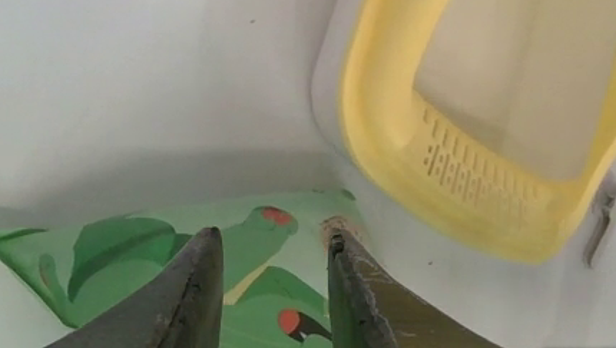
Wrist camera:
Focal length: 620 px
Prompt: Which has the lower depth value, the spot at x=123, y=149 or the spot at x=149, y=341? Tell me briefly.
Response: Looks like the spot at x=149, y=341.

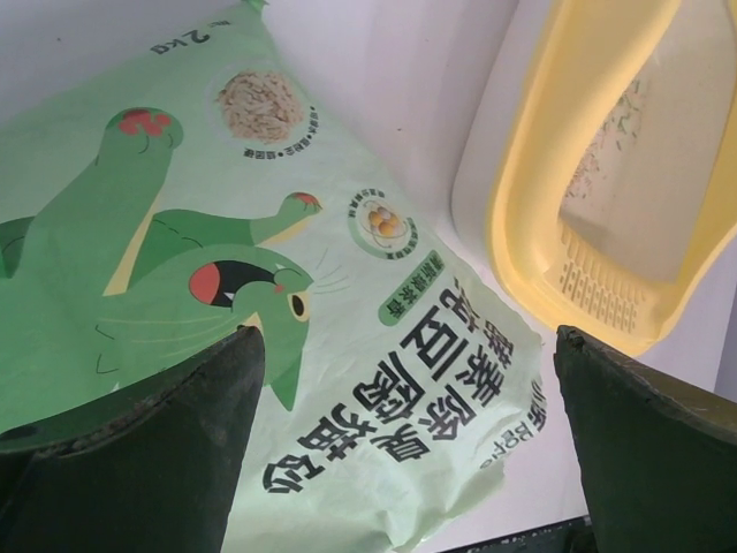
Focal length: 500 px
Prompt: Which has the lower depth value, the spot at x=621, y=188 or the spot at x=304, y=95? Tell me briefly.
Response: Looks like the spot at x=304, y=95.

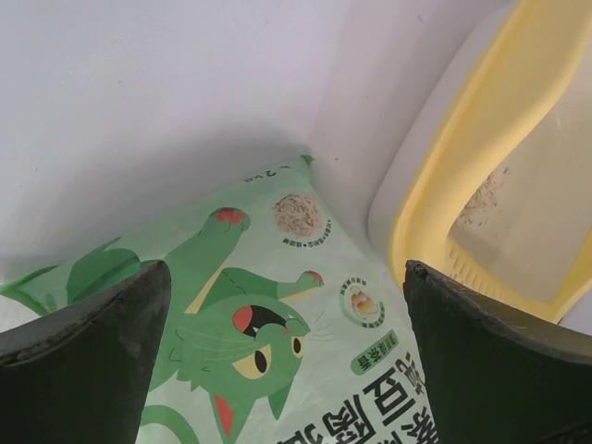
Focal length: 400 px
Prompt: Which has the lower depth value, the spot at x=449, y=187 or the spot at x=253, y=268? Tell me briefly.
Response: Looks like the spot at x=253, y=268.

